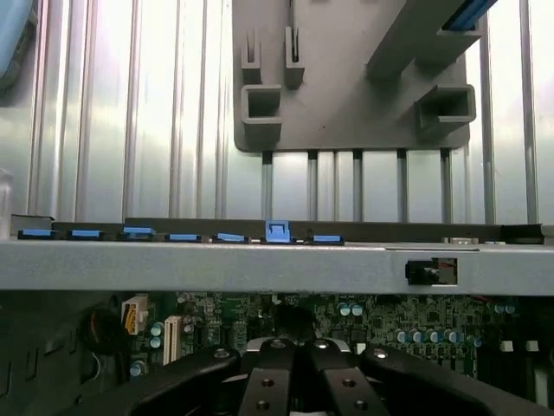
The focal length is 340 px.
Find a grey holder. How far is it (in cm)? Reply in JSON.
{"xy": [322, 54], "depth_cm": 30.3}
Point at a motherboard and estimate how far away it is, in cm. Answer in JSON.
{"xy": [443, 329], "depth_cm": 27.2}
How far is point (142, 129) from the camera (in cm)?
29.7
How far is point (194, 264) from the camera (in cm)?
12.1
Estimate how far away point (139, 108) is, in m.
0.30
